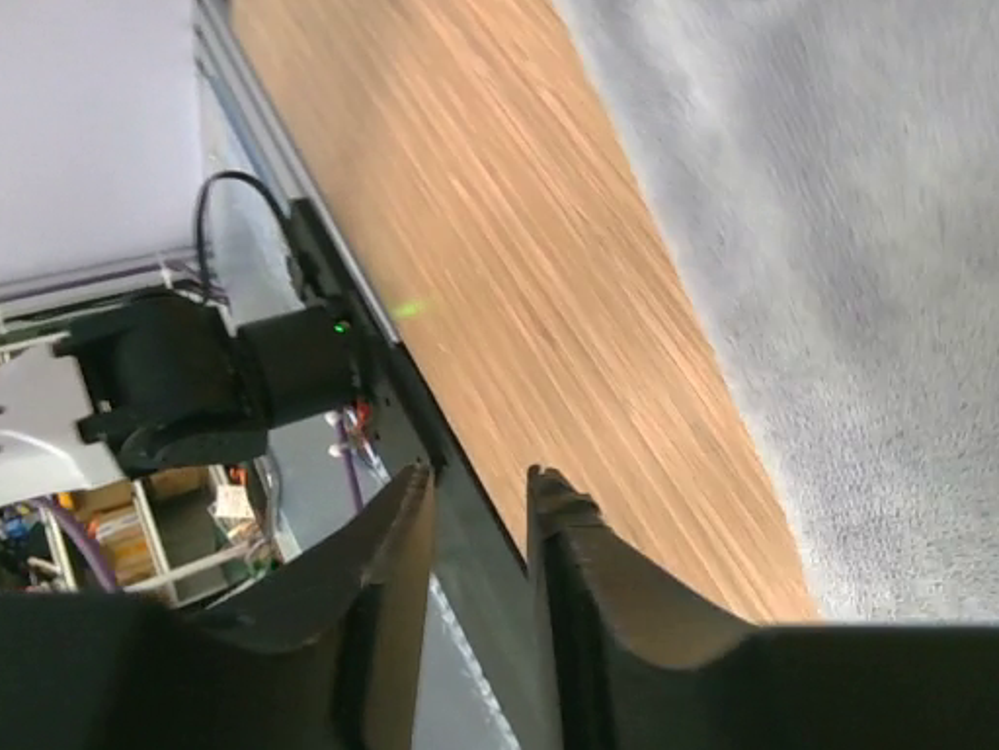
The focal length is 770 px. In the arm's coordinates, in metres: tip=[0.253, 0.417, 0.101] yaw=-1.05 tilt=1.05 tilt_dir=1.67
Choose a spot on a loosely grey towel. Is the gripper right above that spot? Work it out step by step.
Loosely grey towel: at (869, 143)
Going straight down, the gripper lands at: (740, 378)
Gap right in the picture ≈ 0.016 m
Gap up in the picture ≈ 0.058 m
Picture right, in the arm's axes = (cos(yaw), sin(yaw)) = (cos(-1.05), sin(-1.05)) = (0.498, -0.867)
Picture up, in the arm's axes = (-sin(yaw), cos(yaw)) = (0.867, 0.498)
Move = gap right × picture right + gap up × picture up = 0.016 × (0.498, -0.867) + 0.058 × (0.867, 0.498) = (0.058, 0.015) m
Goal = tip + move = (0.253, 0.417) + (0.058, 0.015) = (0.311, 0.432) m
Distance to move = √(0.058² + 0.015²) = 0.060 m
Lined up (within 0.02 m)? 0.060 ≥ 0.02, so no
